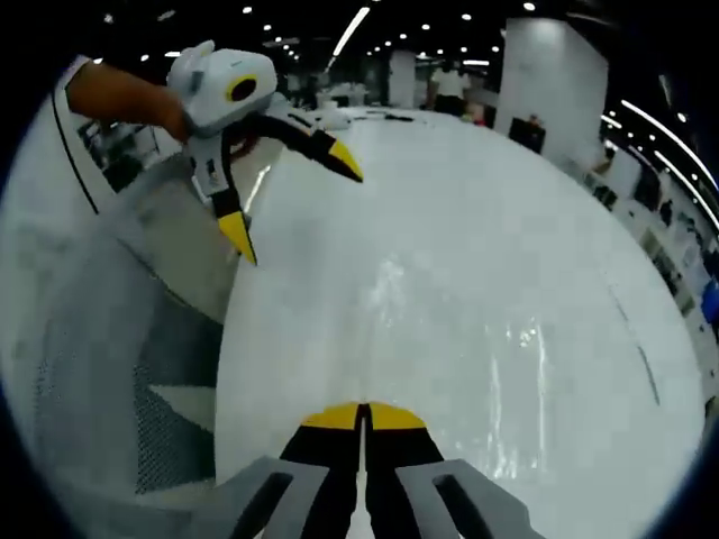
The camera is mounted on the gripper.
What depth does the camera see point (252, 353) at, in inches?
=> Point (252, 353) sits about 6.0 inches away.
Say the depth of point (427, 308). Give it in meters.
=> Roughly 0.171 meters.
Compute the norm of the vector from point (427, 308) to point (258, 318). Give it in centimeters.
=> It's about 12.6 centimeters.
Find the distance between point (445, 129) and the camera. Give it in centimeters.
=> Somewhere near 43.3 centimeters.
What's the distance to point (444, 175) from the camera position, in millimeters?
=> I'd estimate 288 millimeters.
